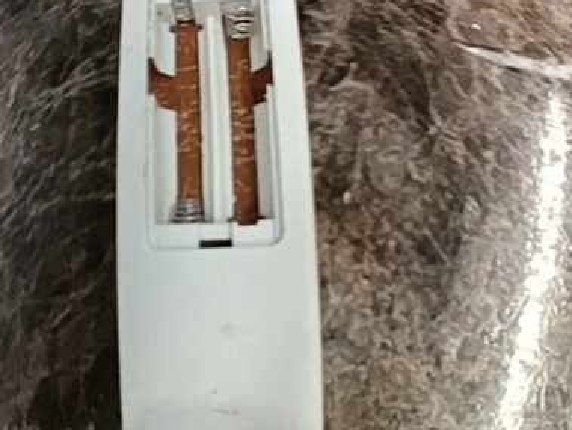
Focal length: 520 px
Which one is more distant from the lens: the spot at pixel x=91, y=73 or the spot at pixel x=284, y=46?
the spot at pixel x=91, y=73
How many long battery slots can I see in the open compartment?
Two slots
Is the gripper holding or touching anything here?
No gripper is visible in the photo, and nothing is seen being held or touched.
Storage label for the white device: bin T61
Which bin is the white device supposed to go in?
The white device should go in bin T61.
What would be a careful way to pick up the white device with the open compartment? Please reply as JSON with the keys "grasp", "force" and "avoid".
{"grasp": "hold it by its two long sides", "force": "gentle", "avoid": "pressing on the metal springs"}
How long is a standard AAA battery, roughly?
A standard AAA battery is about 44.5 millimetres long.
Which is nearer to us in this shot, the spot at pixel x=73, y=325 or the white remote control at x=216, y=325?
the white remote control at x=216, y=325
